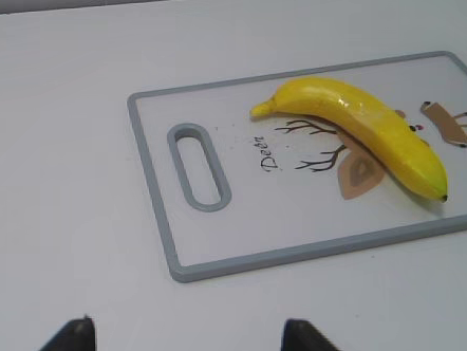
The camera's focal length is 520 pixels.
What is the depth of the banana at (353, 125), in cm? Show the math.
Real size ≈ 16.1 cm
Edges: (277, 89), (443, 167)
Size in pixels = √((443 − 277)² + (167 − 89)²) = 183 px
Distance from the camera = focal length × real size ÷ size in pixels = 520 × 16.1 ÷ 183 = 45.7 cm
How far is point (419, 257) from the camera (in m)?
0.410
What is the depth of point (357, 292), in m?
0.390
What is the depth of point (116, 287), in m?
0.391
